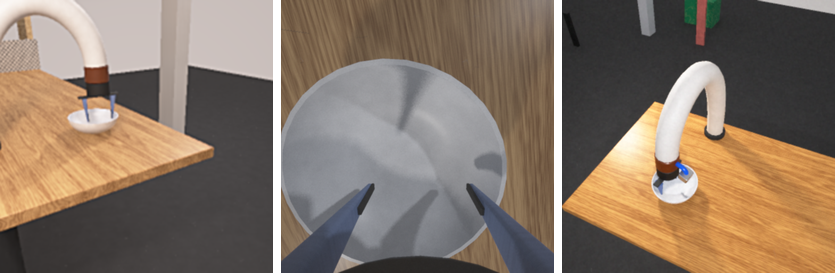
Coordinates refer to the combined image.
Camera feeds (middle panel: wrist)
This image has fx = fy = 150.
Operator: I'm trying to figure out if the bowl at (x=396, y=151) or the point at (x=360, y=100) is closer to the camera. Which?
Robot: point at (x=360, y=100)
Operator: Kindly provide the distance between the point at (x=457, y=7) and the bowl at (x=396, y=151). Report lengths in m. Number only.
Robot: 0.129
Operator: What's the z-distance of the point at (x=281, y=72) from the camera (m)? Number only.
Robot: 0.128
